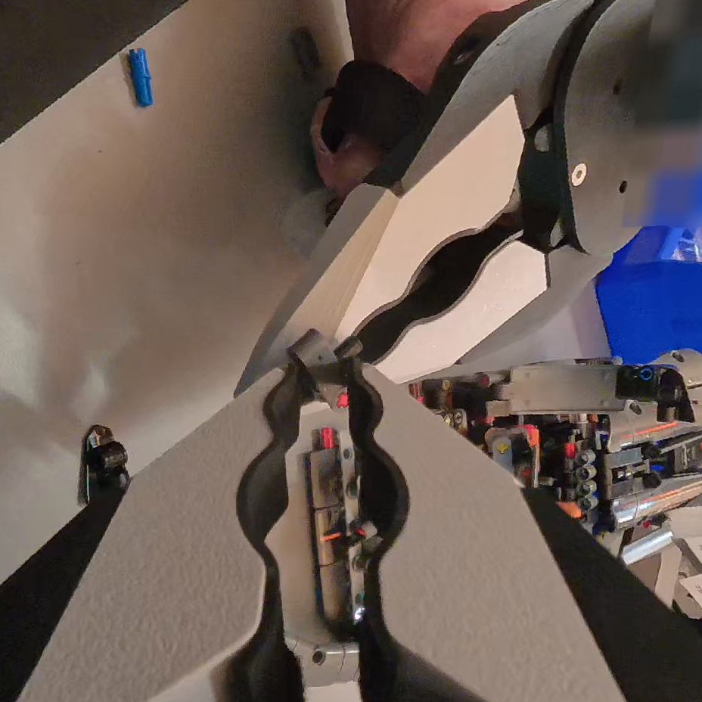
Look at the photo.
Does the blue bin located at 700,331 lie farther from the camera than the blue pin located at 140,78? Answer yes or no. Yes.
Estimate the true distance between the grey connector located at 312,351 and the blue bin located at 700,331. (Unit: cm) 41.0cm.
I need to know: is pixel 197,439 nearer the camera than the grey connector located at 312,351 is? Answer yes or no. Yes.
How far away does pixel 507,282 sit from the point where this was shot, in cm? 19.0cm.
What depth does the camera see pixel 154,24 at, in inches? 8.4in.
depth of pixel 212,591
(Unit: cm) 7.3cm.
